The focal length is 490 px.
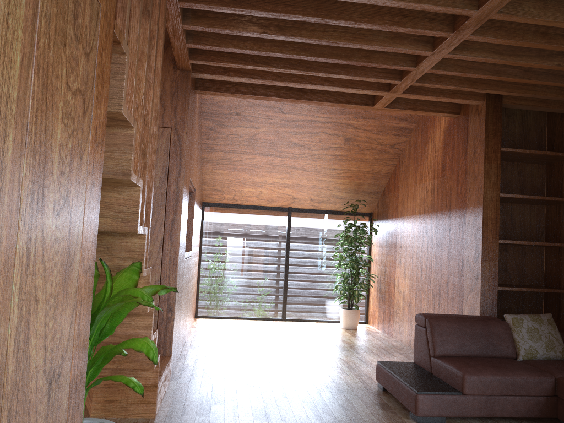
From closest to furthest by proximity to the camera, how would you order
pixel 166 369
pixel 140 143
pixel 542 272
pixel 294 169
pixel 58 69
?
pixel 58 69 → pixel 140 143 → pixel 166 369 → pixel 542 272 → pixel 294 169

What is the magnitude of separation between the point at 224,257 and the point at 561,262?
4.04 meters

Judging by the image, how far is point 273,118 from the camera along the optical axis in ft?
17.6

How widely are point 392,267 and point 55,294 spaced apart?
531cm

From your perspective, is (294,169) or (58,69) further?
(294,169)

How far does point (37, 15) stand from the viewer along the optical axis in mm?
804

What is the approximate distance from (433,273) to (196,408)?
2.76m

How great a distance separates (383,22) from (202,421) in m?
2.48

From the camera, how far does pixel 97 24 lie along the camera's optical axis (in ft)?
3.74

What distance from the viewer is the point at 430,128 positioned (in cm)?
509

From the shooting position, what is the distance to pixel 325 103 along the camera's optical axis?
4.31 metres

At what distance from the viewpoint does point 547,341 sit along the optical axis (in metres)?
3.49

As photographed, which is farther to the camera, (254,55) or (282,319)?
(282,319)

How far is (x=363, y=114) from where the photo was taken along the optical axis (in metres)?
5.36

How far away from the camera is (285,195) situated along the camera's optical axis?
6.55m

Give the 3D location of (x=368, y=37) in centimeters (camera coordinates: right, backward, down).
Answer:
(49, -306, -111)

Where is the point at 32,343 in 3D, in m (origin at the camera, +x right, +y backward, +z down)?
(-0.46, -0.87, 0.23)

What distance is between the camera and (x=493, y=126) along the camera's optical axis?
13.1 feet

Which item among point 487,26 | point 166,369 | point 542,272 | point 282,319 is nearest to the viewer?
point 487,26

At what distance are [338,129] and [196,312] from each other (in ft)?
10.0

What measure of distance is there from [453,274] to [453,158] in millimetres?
1064

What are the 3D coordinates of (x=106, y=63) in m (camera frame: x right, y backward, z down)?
(-0.47, -1.24, -0.38)

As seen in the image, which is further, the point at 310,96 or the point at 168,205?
the point at 310,96
